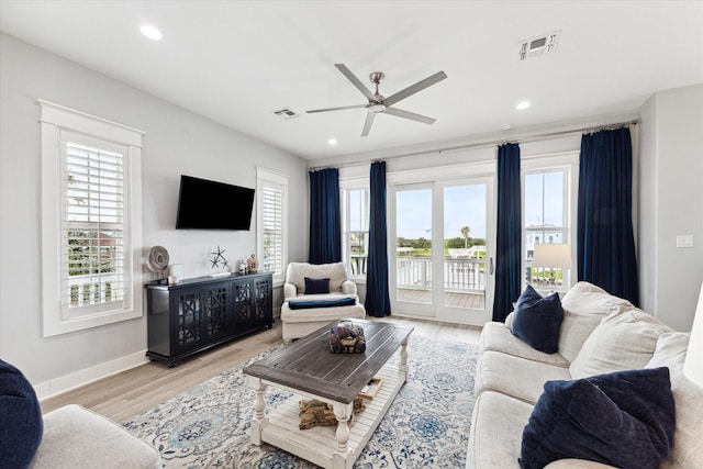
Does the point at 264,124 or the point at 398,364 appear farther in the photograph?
the point at 264,124

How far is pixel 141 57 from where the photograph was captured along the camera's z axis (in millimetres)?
2439

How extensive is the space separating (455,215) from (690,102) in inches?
101

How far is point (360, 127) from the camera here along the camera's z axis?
3.90m

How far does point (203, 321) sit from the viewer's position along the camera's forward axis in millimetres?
3203

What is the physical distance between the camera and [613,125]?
345 cm

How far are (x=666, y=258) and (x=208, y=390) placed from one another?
4.54 m

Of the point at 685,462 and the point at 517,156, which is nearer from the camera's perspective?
the point at 685,462

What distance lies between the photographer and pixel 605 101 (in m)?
3.18

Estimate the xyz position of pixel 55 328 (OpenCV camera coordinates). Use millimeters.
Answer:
(-2436, 777, 2389)

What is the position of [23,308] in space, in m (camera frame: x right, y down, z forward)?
(-2.53, 0.57, 2.24)

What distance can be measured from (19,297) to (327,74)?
3.07 metres

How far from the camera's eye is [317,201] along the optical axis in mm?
5312

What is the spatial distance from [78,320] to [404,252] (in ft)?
13.3

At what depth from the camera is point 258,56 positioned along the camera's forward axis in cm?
242

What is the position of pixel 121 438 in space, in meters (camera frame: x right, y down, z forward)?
(-0.96, 0.85, 1.21)

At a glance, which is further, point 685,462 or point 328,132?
point 328,132

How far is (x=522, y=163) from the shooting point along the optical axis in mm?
3963

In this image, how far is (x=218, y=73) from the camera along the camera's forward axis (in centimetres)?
266

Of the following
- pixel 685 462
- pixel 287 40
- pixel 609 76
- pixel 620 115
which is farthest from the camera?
pixel 620 115

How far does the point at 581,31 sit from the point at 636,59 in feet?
2.61

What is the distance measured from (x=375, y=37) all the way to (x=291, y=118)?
1.68m

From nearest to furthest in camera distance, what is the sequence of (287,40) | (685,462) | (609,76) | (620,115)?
(685,462) < (287,40) < (609,76) < (620,115)
